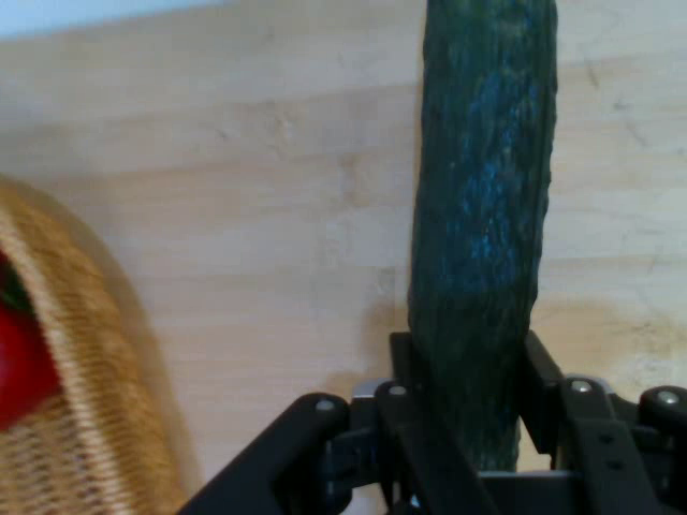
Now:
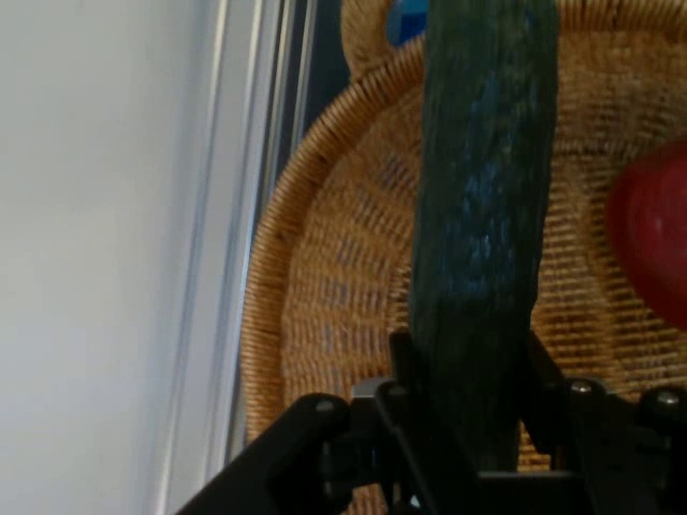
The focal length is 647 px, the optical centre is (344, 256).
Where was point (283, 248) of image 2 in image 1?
out of view
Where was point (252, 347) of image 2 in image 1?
out of view
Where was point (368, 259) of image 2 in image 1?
out of view
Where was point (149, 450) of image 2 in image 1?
out of view
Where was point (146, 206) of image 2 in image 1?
out of view
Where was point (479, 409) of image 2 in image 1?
moved
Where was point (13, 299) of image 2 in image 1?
out of view
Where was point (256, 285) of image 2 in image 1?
out of view
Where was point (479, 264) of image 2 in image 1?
moved
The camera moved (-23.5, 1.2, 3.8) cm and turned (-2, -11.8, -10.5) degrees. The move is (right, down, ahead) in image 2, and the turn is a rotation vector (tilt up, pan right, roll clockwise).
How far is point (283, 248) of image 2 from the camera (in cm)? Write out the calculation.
Match in image 1: out of view, so can't triangulate
Estimated depth ≈ 31.6 cm
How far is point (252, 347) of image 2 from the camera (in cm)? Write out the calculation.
Match in image 1: out of view, so can't triangulate
Estimated depth ≈ 32.2 cm
